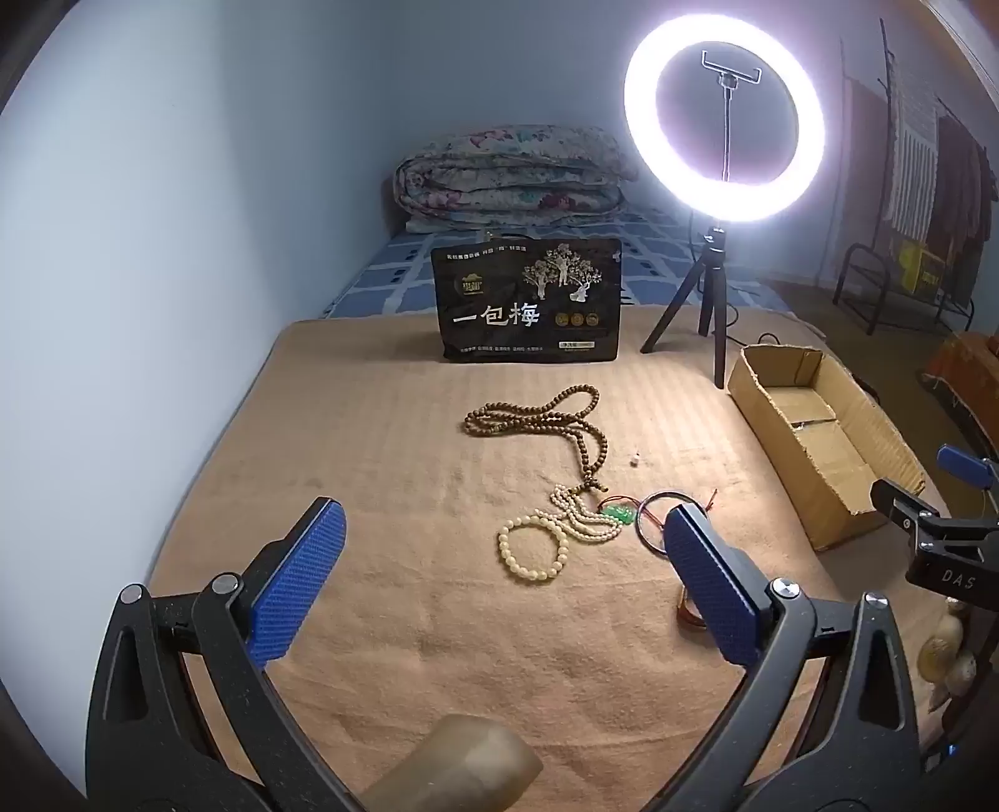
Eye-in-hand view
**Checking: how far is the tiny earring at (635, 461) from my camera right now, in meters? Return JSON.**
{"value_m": 0.359}

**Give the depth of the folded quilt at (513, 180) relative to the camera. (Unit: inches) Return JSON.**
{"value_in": 39.9}

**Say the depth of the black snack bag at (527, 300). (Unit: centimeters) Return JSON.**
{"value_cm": 47.8}

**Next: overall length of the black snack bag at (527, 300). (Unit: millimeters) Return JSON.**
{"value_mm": 234}

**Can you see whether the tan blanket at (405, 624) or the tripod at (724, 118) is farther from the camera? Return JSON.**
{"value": "tripod"}

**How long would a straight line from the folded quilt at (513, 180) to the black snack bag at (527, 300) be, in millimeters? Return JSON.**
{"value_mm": 740}

